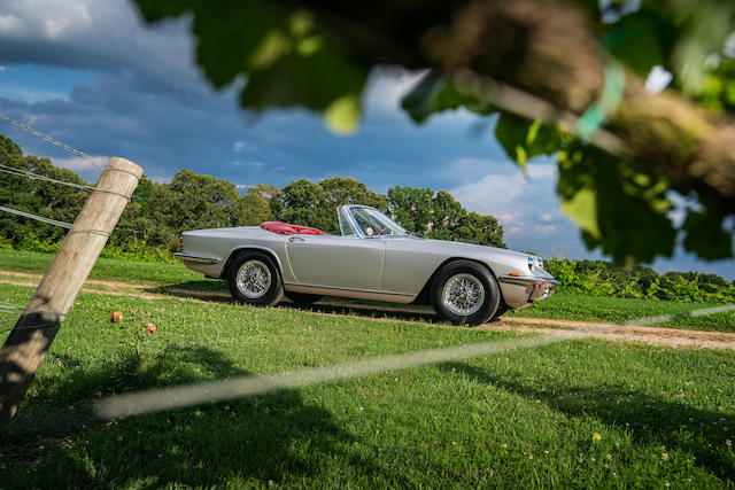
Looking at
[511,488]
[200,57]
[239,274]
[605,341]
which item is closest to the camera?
[200,57]

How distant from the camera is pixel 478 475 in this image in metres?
2.51

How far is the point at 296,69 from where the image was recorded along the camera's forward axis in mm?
395

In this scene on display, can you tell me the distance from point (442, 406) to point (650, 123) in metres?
3.24

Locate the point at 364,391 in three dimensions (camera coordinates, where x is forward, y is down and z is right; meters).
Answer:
(3.72, 1.09, -0.02)

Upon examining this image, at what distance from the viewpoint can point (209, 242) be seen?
7836 millimetres

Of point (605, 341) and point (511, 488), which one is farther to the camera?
point (605, 341)

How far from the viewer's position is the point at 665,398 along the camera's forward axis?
389cm

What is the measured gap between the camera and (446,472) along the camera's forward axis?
2.55 meters

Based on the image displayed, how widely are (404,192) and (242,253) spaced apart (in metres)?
15.9

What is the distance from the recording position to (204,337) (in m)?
5.13

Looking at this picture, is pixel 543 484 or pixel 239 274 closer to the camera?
pixel 543 484

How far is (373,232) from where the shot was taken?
292 inches

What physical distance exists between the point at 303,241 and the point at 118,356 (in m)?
3.58

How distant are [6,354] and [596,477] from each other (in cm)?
313

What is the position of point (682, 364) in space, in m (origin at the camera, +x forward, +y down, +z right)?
(5.19, 1.24, 3.27)

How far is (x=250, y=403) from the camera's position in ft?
11.0

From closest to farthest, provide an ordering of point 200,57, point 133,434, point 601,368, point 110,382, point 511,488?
point 200,57 → point 511,488 → point 133,434 → point 110,382 → point 601,368

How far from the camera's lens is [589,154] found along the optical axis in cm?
67

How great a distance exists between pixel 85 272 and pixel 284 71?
9.27 ft

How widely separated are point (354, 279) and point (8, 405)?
16.0 ft

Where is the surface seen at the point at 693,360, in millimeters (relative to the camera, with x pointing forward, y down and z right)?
(5352, 1242, 3486)
